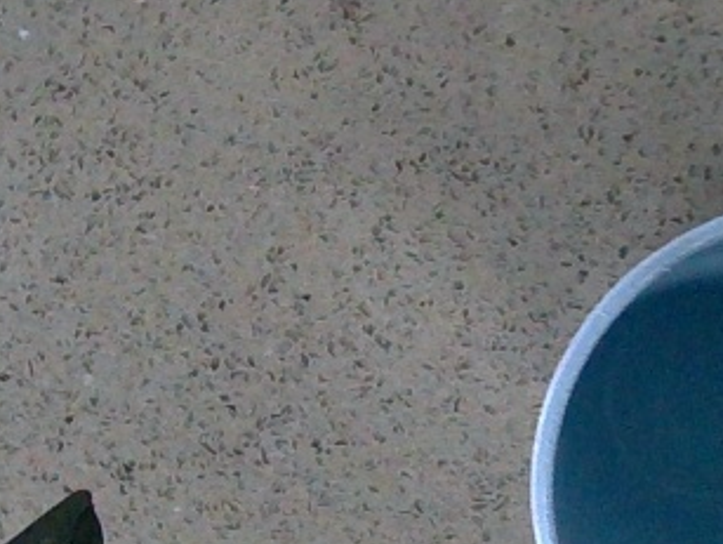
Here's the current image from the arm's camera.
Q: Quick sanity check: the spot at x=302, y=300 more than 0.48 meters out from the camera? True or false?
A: false
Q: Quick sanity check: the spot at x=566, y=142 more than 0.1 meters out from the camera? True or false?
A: true
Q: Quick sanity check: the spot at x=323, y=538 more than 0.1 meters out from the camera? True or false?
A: true
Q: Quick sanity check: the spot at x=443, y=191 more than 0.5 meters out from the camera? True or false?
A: false
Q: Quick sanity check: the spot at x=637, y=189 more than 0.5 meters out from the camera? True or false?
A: false
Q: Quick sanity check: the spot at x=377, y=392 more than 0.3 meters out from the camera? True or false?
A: false
